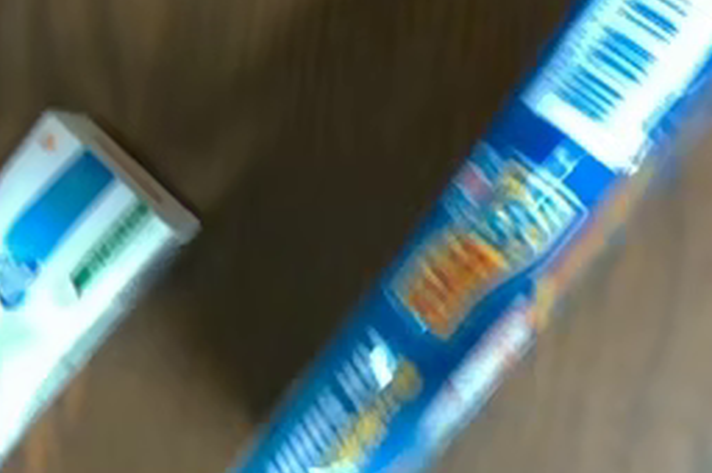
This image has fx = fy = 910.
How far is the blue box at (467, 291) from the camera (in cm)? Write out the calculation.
Actual size ≈ 2.7 cm
Edges: (407, 247), (530, 338)
Size in the image = √((530 - 407)² + (338 - 247)²) = 153 px
Depth = focal length × actual size / size in the image = 910 × 2.7 / 153 = 16.1 cm
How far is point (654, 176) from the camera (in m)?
0.249
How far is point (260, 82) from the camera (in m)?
0.276
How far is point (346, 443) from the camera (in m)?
0.159
